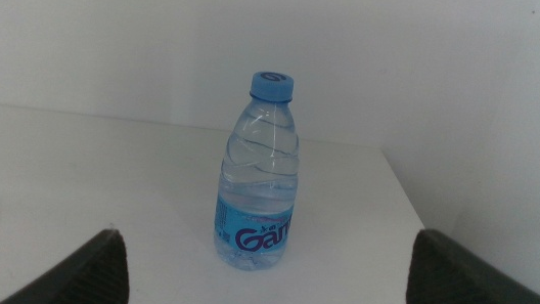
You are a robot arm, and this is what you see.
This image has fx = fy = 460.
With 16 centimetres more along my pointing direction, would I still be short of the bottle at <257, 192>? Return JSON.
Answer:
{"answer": true}
